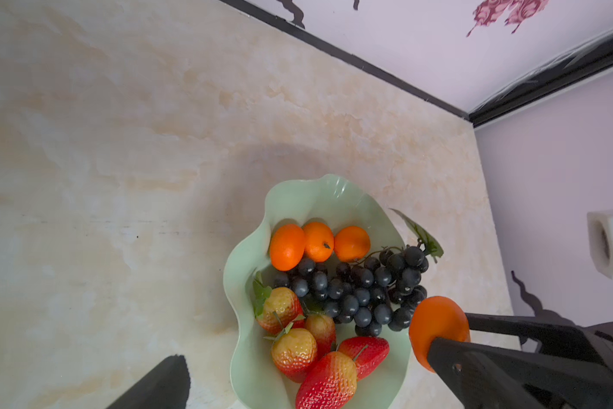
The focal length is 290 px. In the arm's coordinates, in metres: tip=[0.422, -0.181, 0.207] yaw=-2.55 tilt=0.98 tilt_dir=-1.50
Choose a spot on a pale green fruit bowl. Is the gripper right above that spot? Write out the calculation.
Pale green fruit bowl: pixel (330, 199)
Spot straight below the gripper: (180, 340)
Offset right in the image ≈ 0.122 m
Offset up in the image ≈ 0.129 m
Image right, in the arm's axes = (cos(yaw), sin(yaw)) = (cos(-2.55), sin(-2.55)) = (-0.830, -0.558)
Image up, in the arm's axes = (-sin(yaw), cos(yaw)) = (0.558, -0.830)
Move = offset right * image right + offset up * image up = 0.122 * (-0.830, -0.558) + 0.129 * (0.558, -0.830) = (-0.029, -0.175) m
Goal = tip + move = (0.422, -0.181) + (-0.029, -0.175) = (0.393, -0.356) m
Distance to move = sqrt((-0.029)^2 + (-0.175)^2) = 0.177 m
Lined up (within 0.02 m)? 0.177 >= 0.02, so no
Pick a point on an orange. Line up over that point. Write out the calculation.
Orange: pixel (439, 320)
Spot straight below the gripper: (180, 340)
Offset right in the image ≈ 0.113 m
Offset up in the image ≈ 0.014 m
Image right, in the arm's axes = (cos(yaw), sin(yaw)) = (cos(-2.55), sin(-2.55)) = (-0.830, -0.558)
Image up, in the arm's axes = (-sin(yaw), cos(yaw)) = (0.558, -0.830)
Move = offset right * image right + offset up * image up = 0.113 * (-0.830, -0.558) + 0.014 * (0.558, -0.830) = (-0.086, -0.075) m
Goal = tip + move = (0.422, -0.181) + (-0.086, -0.075) = (0.336, -0.256) m
Distance to move = sqrt((-0.086)^2 + (-0.075)^2) = 0.114 m
Already lined up (within 0.02 m)? 0.114 >= 0.02, so no
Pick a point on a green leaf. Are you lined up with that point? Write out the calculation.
Green leaf: pixel (433, 250)
Spot straight below the gripper: (180, 340)
Offset right in the image ≈ 0.210 m
Offset up in the image ≈ 0.077 m
Image right, in the arm's axes = (cos(yaw), sin(yaw)) = (cos(-2.55), sin(-2.55)) = (-0.830, -0.558)
Image up, in the arm's axes = (-sin(yaw), cos(yaw)) = (0.558, -0.830)
Move = offset right * image right + offset up * image up = 0.210 * (-0.830, -0.558) + 0.077 * (0.558, -0.830) = (-0.131, -0.181) m
Goal = tip + move = (0.422, -0.181) + (-0.131, -0.181) = (0.291, -0.362) m
Distance to move = sqrt((-0.131)^2 + (-0.181)^2) = 0.223 m
Lined up (within 0.02 m)? 0.223 >= 0.02, so no
